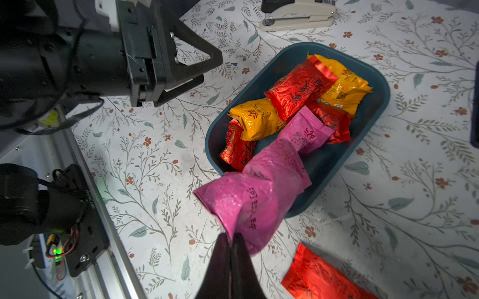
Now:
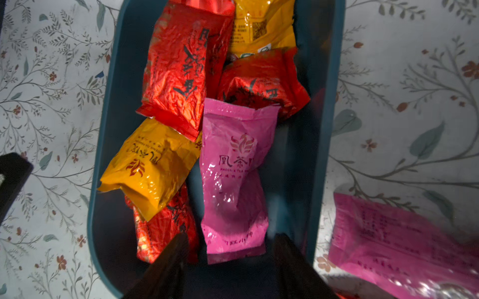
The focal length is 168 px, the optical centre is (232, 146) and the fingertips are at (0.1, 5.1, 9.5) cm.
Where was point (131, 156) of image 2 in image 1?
[252, 108]
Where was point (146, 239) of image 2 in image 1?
[231, 149]
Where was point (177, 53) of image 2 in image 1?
[301, 81]
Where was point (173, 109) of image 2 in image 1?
[282, 102]
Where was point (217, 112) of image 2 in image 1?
[304, 115]
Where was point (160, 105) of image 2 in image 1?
[277, 96]
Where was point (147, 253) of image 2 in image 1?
[227, 156]
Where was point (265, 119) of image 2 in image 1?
[323, 133]
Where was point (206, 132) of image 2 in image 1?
[296, 119]
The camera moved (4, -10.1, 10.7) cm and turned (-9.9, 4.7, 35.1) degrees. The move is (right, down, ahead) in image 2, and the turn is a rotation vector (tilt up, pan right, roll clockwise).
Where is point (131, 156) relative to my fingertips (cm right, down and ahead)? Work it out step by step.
Same point in image 1: (252, 108)
Lens distortion: small
Corrected for the turn = (252, 108) rotated by (9.9, -4.7, -35.1) degrees = (204, 77)
Parallax in y = 77 - 156 = -79 px
Pixels from centre = 77 - 146 = -69 px
Depth = (focal length * move down - pixels from centre * move ahead) / parallax = (168 * (-10.1) - (-69) * 10.7) / (-79) = (-1696.8 - (-738.3)) / (-79) = -958.5 / (-79) = 12.1 cm
Right of the camera = (x - centre x) * depth / focal length = (131 - 232) * 12.1 / 168 = -7.3 cm
Down from the camera = (y - centre y) * depth / focal length = (156 - 146) * 12.1 / 168 = 0.7 cm
From the fingertips = (right, down, depth) - fingertips = (-7.3, 0.7, 12.1) - (0.1, 5.1, 9.5) = (-7.4, -4.4, 2.6) cm
Is that point where the fingertips would close? no
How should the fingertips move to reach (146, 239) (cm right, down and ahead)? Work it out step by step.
Same point in image 1: (231, 149)
Lens distortion: small
Corrected for the turn = (231, 149) rotated by (9.9, -4.7, -35.1) degrees = (211, 126)
Parallax in y = 126 - 239 = -113 px
Pixels from centre = 126 - 146 = -20 px
Depth = (focal length * move down - pixels from centre * move ahead) / parallax = (168 * (-10.1) - (-20) * 10.7) / (-113) = (-1696.8 - (-214)) / (-113) = -1482.8 / (-113) = 13.1 cm
Right of the camera: about -6.7 cm
Down from the camera: about 6.7 cm
From the fingertips = (right, down, depth) - fingertips = (-6.7, 6.7, 13.1) - (0.1, 5.1, 9.5) = (-6.8, 1.6, 3.6) cm
Is that point where the fingertips would close? no
